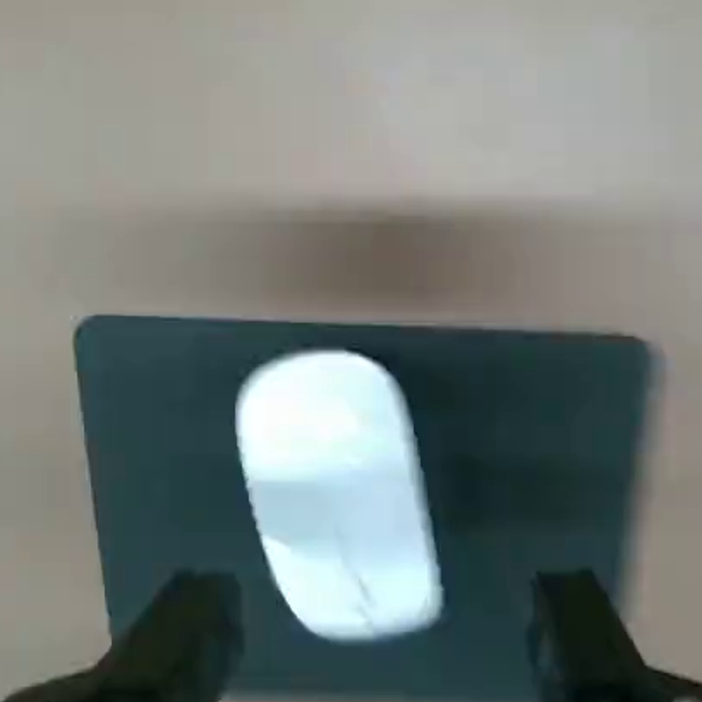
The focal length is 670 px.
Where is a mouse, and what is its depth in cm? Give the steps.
Location: (338, 488)
Edges: (253, 514), (422, 477)
Size in the image = √((422 - 253)² + (514 - 477)²) = 173 px
Real size ≈ 5.8 cm
Depth = focal length · real size / size in the image = 670 · 5.8 / 173 = 22.5 cm
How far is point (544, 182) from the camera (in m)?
0.22
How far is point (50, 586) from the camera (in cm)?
26.6
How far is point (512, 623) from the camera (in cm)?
26.5
